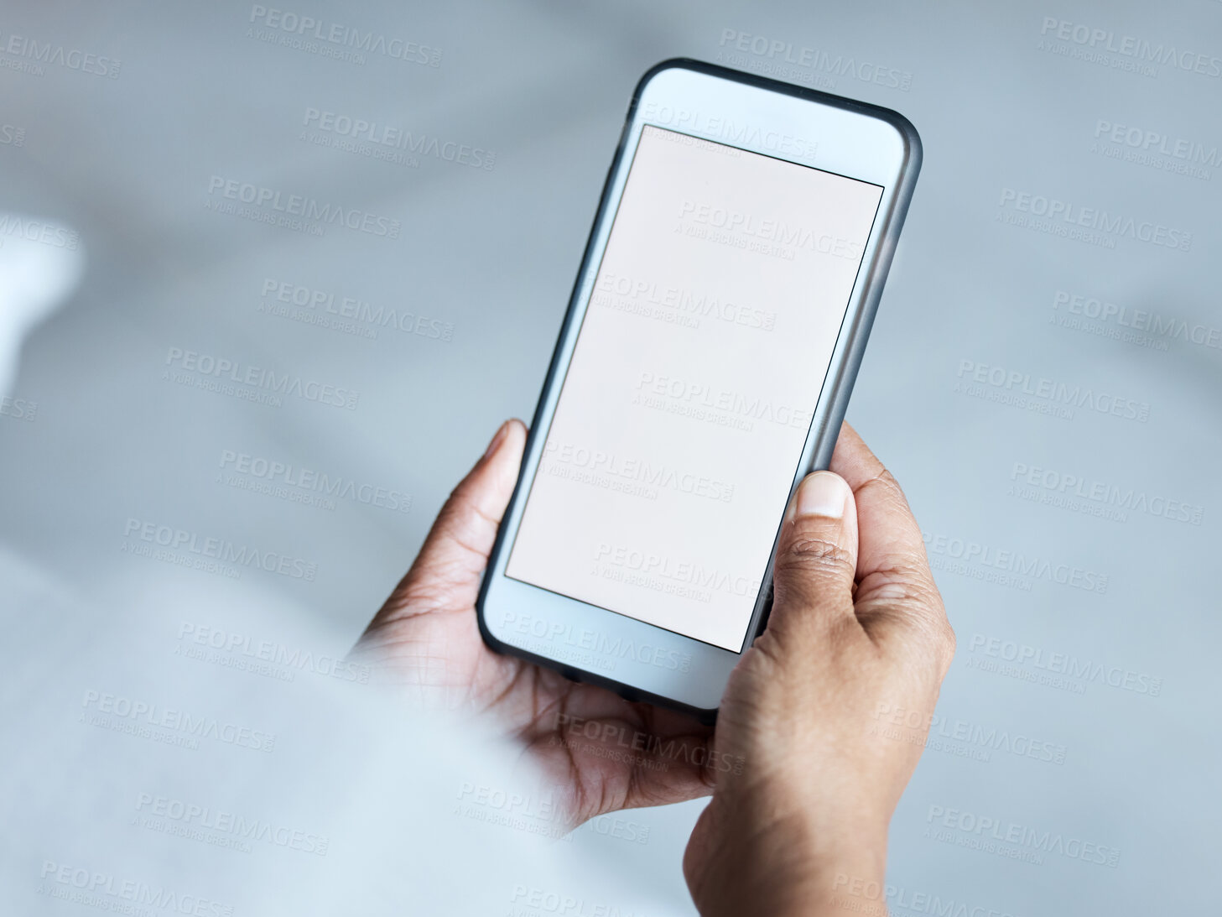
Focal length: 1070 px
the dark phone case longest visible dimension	14 centimeters
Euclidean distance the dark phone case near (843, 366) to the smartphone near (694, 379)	3 centimeters
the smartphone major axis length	14 centimeters
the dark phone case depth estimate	23 centimeters
